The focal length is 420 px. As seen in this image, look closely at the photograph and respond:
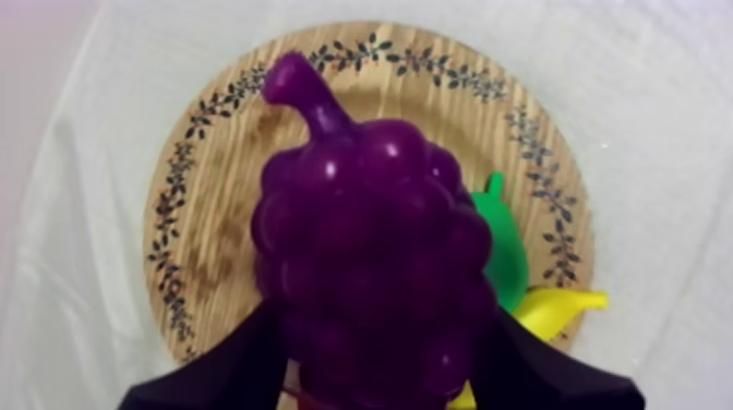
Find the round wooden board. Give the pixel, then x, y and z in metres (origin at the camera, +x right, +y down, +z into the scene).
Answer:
(213, 218), at (-0.115, 0.007, 0.303)

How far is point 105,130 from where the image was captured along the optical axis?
1.102 ft

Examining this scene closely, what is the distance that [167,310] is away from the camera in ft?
1.002

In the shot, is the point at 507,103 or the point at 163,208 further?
the point at 163,208

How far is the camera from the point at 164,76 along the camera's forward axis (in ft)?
1.060

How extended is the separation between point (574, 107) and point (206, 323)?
315mm

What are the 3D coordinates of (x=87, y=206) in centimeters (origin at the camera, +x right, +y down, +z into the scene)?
(-26.6, -0.2, 34.0)

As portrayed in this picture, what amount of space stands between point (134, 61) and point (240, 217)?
18.9 centimetres

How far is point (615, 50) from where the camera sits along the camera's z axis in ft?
0.833

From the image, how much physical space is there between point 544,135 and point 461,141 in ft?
0.183

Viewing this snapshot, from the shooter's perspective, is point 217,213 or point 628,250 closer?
point 628,250

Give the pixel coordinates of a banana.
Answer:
[561, 306]

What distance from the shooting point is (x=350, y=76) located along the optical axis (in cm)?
28.1

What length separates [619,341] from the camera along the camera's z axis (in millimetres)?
256

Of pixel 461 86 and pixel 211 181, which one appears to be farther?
pixel 211 181

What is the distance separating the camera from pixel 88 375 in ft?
1.121

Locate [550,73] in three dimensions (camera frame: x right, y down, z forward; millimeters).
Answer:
(129, -95, 266)

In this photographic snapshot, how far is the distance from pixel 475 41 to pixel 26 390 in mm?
619

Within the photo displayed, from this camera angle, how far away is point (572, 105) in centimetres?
26.3

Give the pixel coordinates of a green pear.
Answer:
(504, 256)
